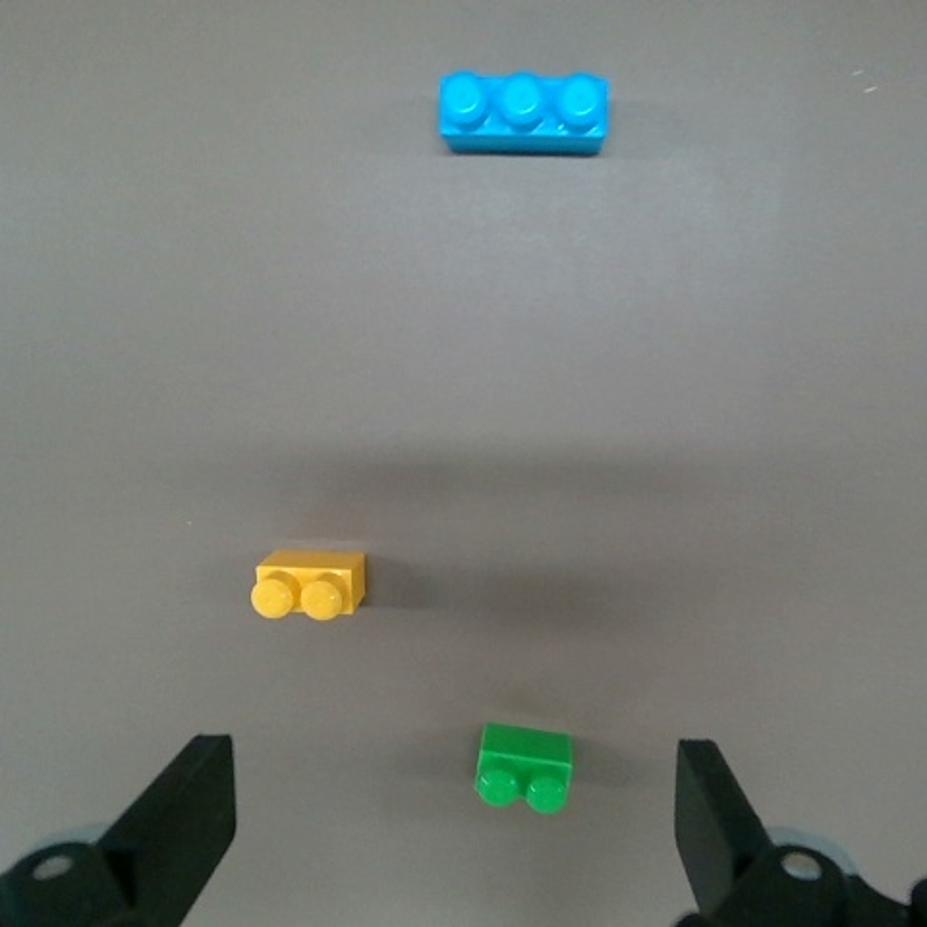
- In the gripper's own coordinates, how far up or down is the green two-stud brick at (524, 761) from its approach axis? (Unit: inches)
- You'd move 6.3 in down.
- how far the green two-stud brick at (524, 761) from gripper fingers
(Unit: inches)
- Distance is 14.2 in.
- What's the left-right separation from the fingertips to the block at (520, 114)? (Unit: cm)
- Looks like 1.8 cm to the right.
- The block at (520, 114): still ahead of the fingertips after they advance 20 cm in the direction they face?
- yes
